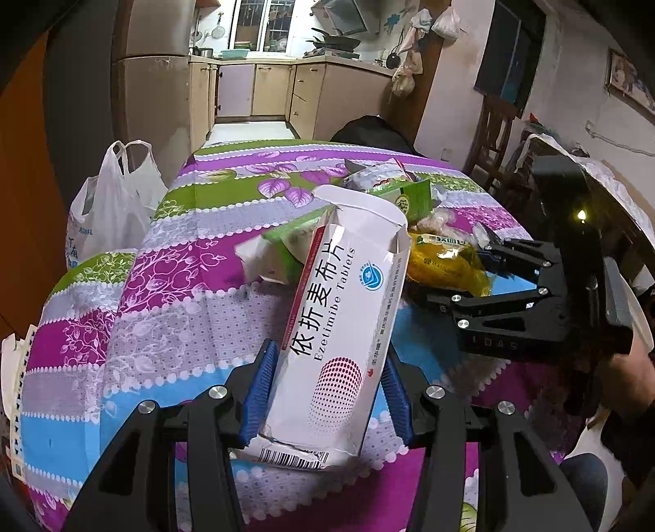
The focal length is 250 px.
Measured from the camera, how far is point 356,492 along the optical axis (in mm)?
96

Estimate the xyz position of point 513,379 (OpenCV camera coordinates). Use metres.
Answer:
(0.155, 0.083, 0.153)

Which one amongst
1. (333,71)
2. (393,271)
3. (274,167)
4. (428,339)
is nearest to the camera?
(393,271)

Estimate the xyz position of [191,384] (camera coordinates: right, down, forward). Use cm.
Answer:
(-7.8, 6.1, 12.1)

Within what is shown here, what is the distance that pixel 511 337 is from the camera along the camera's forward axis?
3.94 inches

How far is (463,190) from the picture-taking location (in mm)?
408

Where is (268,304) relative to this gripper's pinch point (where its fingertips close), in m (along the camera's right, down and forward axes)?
(-0.040, -0.017, 0.039)

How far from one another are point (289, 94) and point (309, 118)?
1092 millimetres

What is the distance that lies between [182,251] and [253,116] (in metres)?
2.97

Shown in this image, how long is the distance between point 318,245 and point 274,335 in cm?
7.2

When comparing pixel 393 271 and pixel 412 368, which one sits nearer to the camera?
pixel 412 368

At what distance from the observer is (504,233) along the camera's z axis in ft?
1.06

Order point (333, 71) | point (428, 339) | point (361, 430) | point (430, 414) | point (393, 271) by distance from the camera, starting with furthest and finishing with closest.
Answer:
point (333, 71)
point (428, 339)
point (393, 271)
point (361, 430)
point (430, 414)

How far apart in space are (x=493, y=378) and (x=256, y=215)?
256mm

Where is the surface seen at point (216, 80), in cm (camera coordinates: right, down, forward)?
(-116.3, -209.6, 185.0)

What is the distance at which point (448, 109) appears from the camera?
1.19 m

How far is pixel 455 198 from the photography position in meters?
0.37

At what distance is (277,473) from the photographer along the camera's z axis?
0.10 meters

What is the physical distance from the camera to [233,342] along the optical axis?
0.477 feet

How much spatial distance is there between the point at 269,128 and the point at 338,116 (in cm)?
118.3

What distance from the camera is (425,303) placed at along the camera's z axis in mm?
180

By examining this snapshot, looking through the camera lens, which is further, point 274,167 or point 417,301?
point 274,167

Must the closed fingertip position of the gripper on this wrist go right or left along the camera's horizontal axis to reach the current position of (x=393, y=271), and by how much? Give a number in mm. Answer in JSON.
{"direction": "right", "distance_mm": 32}

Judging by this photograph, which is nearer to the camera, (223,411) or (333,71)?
(223,411)

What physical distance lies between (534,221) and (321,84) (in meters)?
1.70

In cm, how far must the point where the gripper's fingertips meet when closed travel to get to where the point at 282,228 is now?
7.4

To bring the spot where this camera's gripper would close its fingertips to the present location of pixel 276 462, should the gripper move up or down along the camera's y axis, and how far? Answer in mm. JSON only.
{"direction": "down", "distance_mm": 36}
